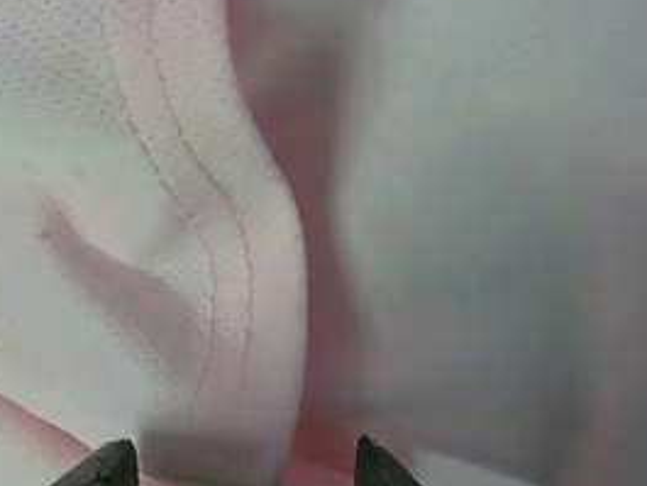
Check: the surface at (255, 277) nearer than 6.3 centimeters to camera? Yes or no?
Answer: No
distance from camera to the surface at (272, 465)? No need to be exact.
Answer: 16 centimeters
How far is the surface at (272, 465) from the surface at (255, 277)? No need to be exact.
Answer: 3 centimeters
